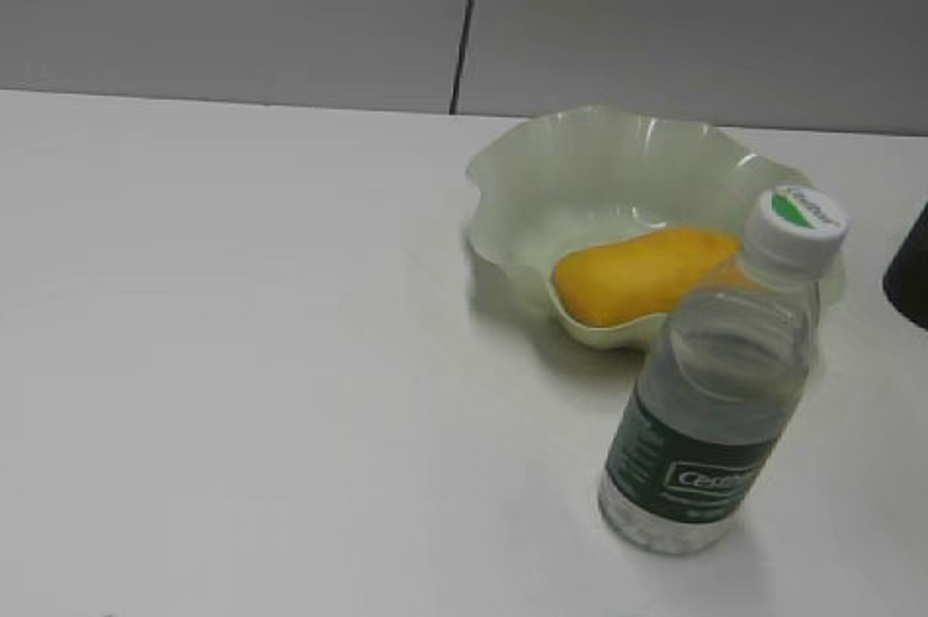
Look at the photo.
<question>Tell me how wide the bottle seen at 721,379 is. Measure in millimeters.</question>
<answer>Approx. 56 mm.</answer>
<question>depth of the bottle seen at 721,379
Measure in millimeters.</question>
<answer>Approx. 365 mm.</answer>
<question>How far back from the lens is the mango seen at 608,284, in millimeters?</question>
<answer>Approx. 505 mm.</answer>
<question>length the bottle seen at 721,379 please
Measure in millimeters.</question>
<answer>Approx. 167 mm.</answer>
